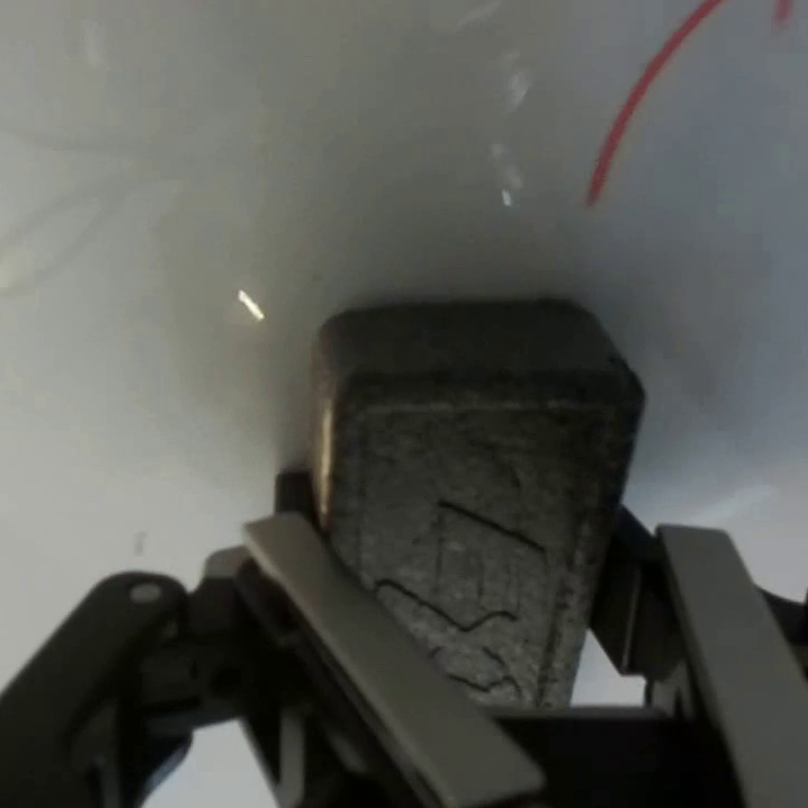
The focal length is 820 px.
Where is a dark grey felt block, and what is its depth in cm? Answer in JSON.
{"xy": [478, 396], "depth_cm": 12.5}
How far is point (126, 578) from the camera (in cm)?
11.5
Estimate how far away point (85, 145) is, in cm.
13.6
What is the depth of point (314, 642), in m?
0.100
